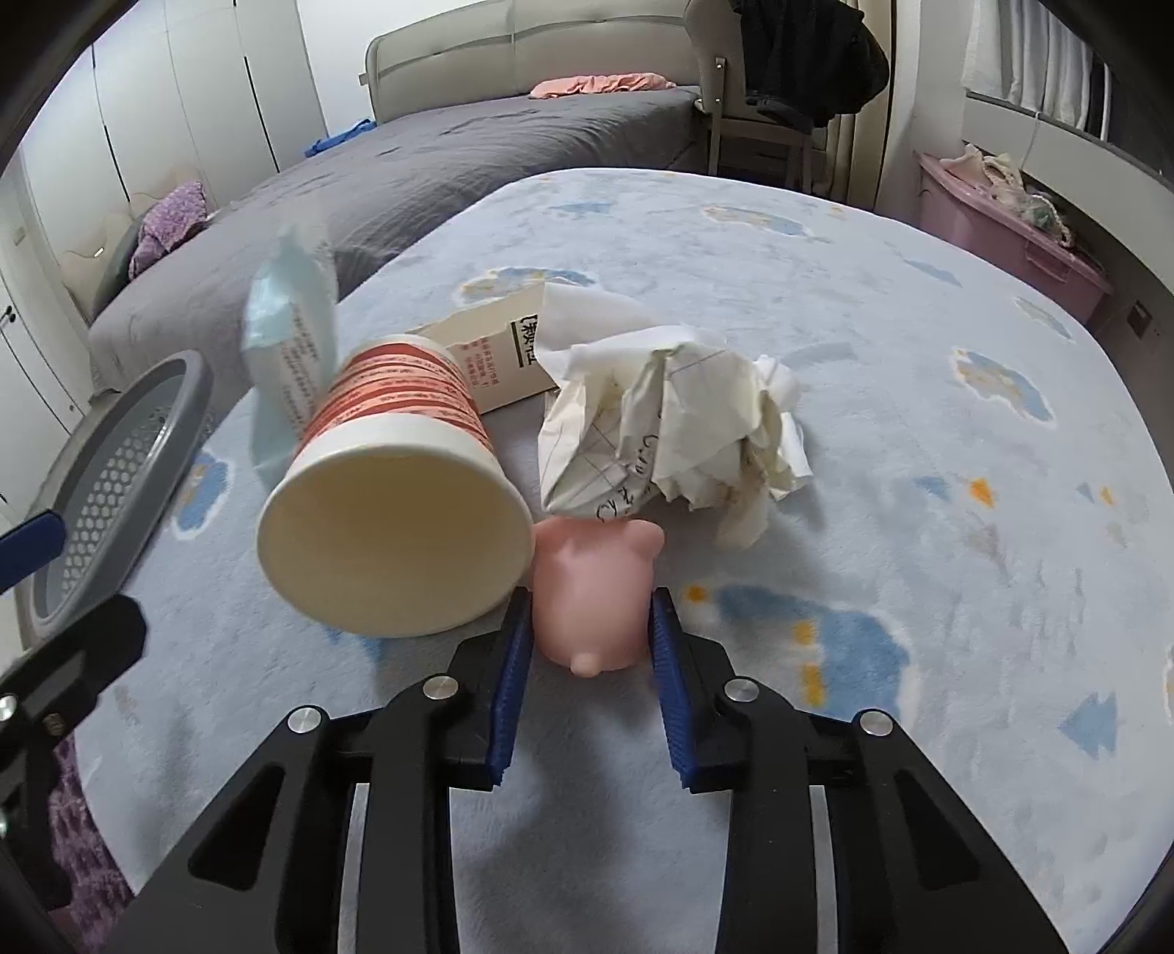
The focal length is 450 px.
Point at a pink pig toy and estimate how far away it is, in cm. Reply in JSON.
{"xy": [593, 571], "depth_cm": 11.2}
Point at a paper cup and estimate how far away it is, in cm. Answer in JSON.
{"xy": [434, 525], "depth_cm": 9.8}
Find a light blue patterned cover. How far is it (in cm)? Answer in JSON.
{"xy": [968, 571], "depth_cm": 12.2}
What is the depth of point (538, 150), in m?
0.475
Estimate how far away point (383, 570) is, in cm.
10.1
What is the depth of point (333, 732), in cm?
6.5
